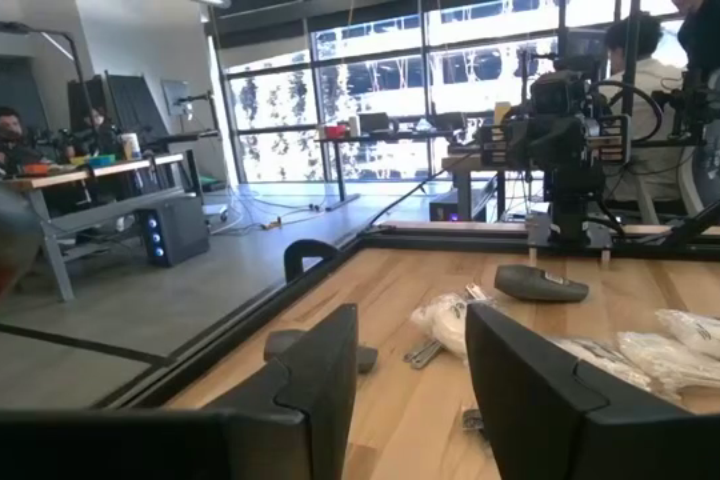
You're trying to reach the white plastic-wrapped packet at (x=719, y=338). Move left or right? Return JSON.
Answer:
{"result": "right"}
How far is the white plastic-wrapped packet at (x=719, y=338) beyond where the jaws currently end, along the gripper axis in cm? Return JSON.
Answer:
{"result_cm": 23.5}
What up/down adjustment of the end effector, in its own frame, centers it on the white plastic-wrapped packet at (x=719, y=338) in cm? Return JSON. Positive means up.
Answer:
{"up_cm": -15.4}
